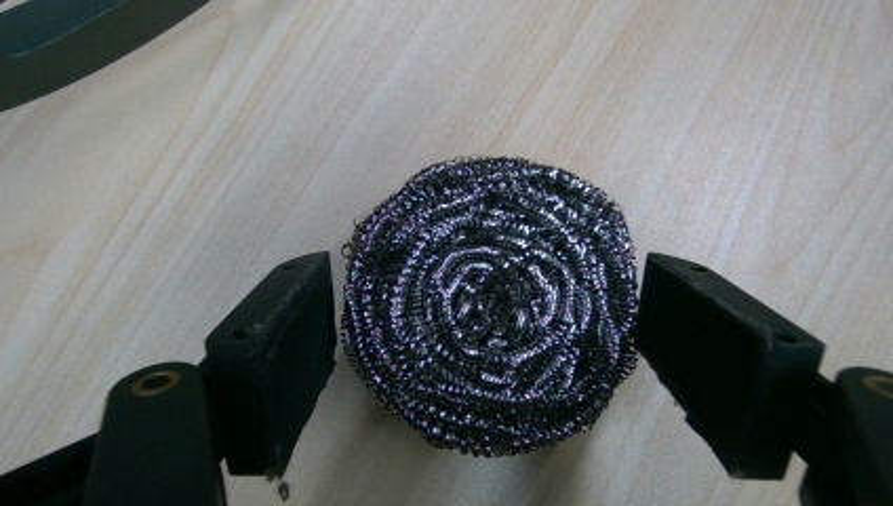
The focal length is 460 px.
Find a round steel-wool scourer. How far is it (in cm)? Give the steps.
Location: (491, 302)
Edges: (489, 159), (489, 454)
Size in the image = 454 − 159 = 295 px
Actual size ≈ 5.5 cm
Depth = focal length × actual size ÷ size in the image = 460 × 5.5 ÷ 295 = 8.6 cm
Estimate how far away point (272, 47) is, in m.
0.129
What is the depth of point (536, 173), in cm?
8.5
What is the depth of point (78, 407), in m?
0.113
